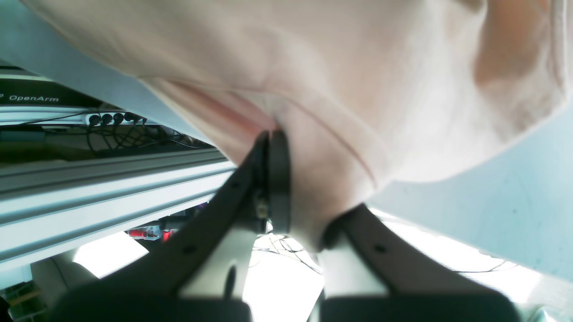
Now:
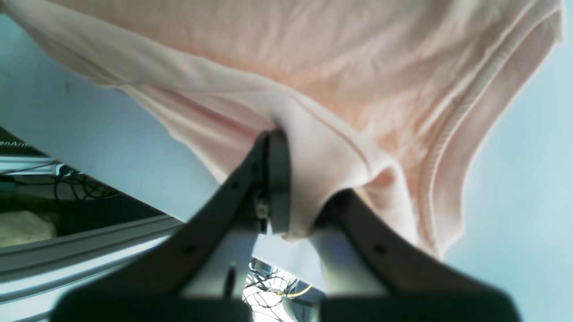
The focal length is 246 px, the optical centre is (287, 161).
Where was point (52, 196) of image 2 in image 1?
[86, 146]
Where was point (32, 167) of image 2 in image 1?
[61, 117]
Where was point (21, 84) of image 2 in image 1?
[28, 11]
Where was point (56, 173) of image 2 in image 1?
[86, 123]
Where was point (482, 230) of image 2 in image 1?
out of view
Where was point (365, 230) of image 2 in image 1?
on the gripper
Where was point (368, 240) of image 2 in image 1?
on the gripper
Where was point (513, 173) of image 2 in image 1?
out of view
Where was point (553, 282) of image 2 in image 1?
out of view
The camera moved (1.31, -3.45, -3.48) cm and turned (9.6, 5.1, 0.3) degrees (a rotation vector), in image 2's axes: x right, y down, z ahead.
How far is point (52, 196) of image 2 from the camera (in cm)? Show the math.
Same point in image 1: (86, 146)
Lens distortion: small
Without the rotation = (86, 146) rotated by (-9.6, -5.1, -0.3) degrees = (46, 189)
Parallax in y = 189 - 196 = -7 px, too small to triangulate
Depth by eye ≈ 94.5 cm
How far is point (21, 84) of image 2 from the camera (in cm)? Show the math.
Same point in image 1: (28, 11)
Lens distortion: too large to triangulate
Depth by eye ≈ 36.6 cm
